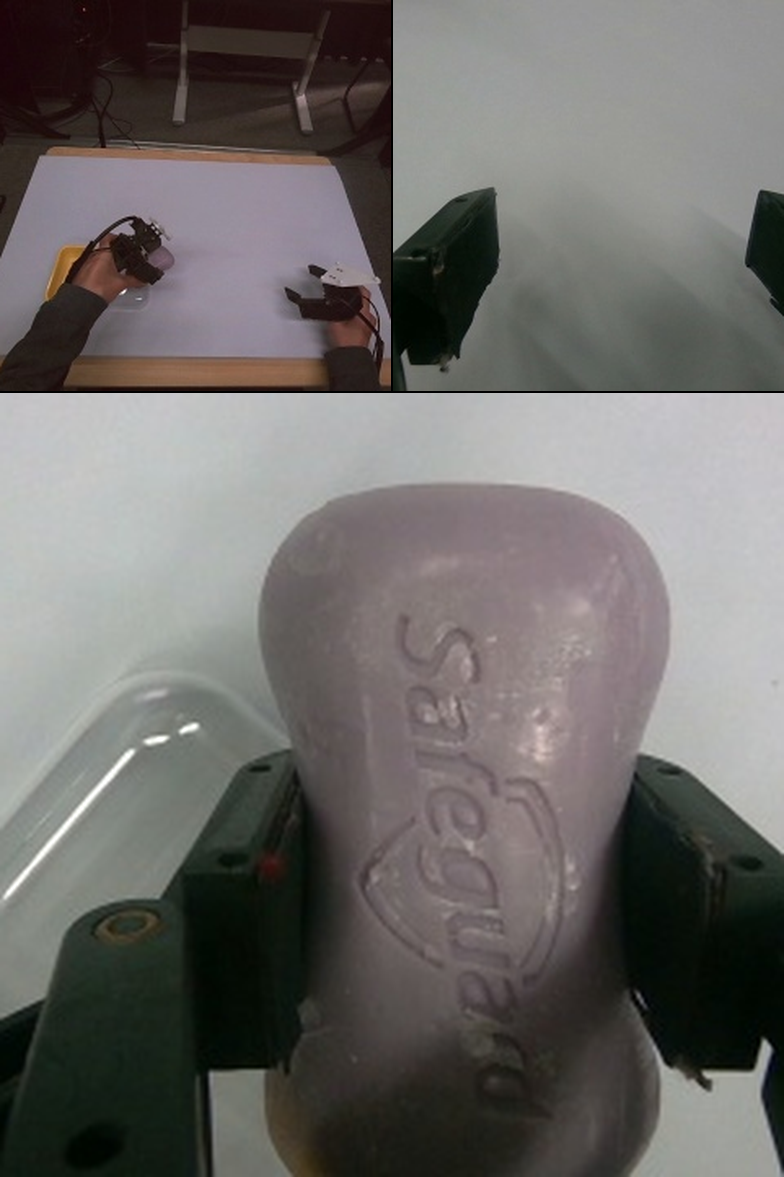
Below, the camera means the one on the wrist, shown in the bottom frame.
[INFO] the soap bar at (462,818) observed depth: 7.1 centimetres
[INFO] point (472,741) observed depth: 7.0 centimetres
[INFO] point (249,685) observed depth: 16.6 centimetres
